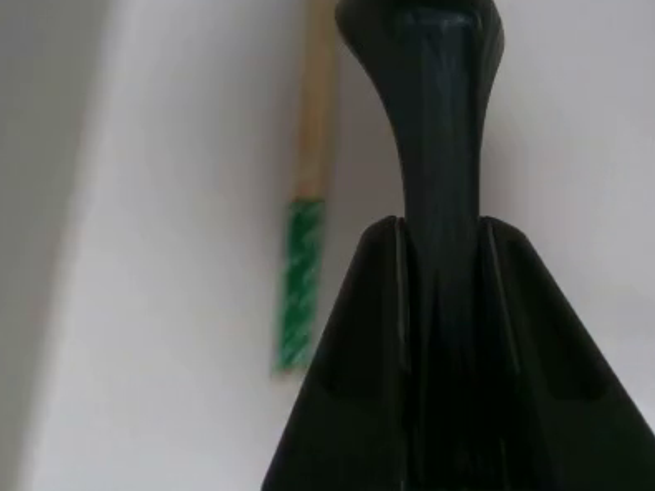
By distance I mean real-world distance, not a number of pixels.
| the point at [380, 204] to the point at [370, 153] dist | 1.9 centimeters |
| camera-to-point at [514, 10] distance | 19.2 centimeters |
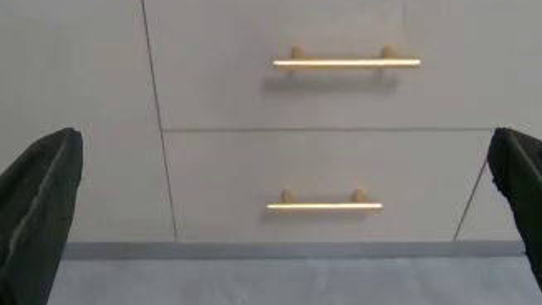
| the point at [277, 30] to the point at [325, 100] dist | 10.9 centimeters |
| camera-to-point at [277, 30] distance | 55.5 centimeters |
